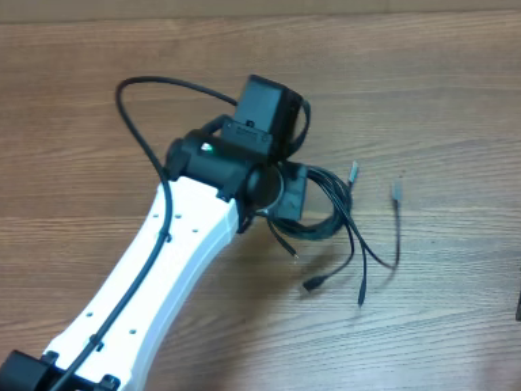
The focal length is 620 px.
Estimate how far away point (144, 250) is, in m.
0.468
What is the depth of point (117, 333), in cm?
43.0
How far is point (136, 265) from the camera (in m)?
0.460
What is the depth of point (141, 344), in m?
0.435
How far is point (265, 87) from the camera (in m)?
0.579
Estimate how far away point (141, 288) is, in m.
0.451
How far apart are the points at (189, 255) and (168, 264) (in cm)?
1.7
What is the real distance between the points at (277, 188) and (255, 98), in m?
0.106
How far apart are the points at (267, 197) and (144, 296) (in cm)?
16.7
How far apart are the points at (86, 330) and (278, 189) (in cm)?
27.8
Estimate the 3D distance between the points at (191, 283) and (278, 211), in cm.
21.9
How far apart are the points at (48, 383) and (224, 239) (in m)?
0.171
